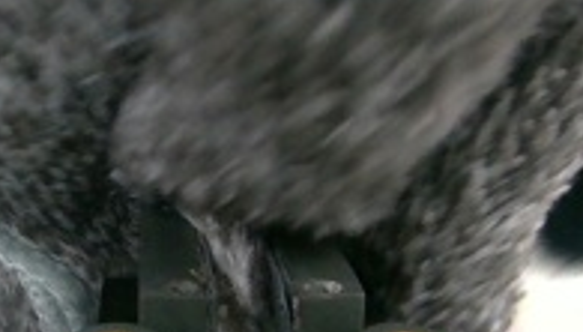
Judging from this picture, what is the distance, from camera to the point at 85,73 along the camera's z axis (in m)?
0.08

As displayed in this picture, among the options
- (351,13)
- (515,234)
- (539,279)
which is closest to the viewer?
(351,13)

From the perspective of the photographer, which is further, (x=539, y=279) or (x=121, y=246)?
(x=539, y=279)

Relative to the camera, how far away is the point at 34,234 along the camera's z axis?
0.312 feet

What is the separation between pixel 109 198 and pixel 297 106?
0.108 feet

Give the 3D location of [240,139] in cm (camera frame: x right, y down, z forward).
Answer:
(-0.7, -0.3, 8.3)

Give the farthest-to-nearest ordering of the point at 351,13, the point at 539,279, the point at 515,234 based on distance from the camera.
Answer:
the point at 539,279 > the point at 515,234 > the point at 351,13

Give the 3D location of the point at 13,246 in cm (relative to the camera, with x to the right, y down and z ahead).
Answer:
(-4.3, 1.2, 9.4)

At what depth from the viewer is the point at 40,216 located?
0.09 m

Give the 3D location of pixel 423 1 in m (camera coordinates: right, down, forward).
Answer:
(0.013, -0.017, 0.073)

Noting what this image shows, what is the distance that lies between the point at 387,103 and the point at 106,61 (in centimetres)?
3.5

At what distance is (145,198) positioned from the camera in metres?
0.09

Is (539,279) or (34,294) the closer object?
(34,294)

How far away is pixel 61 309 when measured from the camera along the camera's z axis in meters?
0.10

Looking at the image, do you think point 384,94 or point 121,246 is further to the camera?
point 121,246

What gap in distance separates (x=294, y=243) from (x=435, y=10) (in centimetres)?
3.3

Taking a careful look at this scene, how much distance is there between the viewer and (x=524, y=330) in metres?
0.22

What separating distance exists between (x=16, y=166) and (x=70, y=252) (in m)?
0.02

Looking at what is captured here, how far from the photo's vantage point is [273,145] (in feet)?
0.27

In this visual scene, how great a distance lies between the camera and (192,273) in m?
0.08

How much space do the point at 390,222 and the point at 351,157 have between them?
0.57 inches

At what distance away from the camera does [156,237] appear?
86 mm
